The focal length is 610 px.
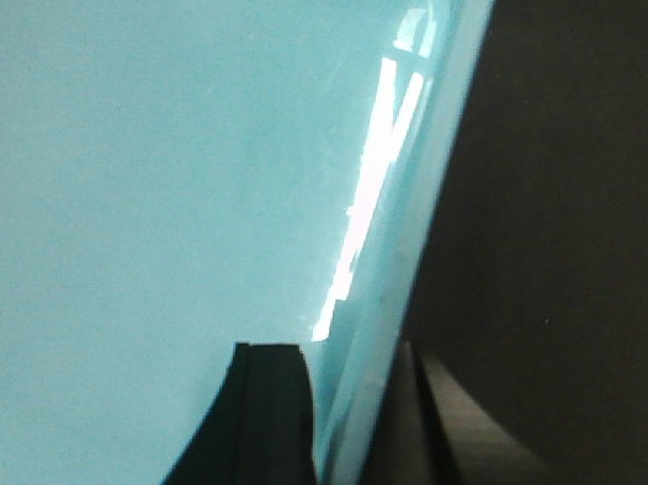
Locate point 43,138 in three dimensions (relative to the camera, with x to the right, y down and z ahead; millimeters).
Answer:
(-93, -35, 203)

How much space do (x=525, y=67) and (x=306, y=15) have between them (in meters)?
0.504

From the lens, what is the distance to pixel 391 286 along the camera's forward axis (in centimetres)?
11.2

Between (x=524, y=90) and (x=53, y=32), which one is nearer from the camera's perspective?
(x=53, y=32)

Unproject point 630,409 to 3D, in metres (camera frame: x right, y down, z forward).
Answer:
(0.213, 0.116, 0.429)

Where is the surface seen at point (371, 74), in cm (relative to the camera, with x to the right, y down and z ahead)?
(1.5, -5.3, 18.9)

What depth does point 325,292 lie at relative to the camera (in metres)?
0.186

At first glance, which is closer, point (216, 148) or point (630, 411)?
point (216, 148)

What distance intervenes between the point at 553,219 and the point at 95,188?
0.425m

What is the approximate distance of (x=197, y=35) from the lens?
0.201 m

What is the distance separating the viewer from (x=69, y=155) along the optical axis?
0.659ft

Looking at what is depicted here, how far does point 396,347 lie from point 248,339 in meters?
0.093

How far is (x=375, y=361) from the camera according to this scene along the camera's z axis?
100mm

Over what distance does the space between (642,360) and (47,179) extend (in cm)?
41.8

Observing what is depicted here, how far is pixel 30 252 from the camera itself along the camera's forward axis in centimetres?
19.9

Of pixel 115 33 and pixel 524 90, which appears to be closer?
pixel 115 33

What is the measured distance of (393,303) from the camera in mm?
108

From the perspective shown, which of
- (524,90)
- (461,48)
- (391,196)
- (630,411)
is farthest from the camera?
(524,90)

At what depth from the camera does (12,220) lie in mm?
202

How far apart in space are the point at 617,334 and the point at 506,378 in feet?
0.298

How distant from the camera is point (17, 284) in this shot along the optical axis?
0.200 m

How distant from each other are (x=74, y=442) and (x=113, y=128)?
101 mm

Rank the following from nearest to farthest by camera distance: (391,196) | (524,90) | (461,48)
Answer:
1. (461,48)
2. (391,196)
3. (524,90)
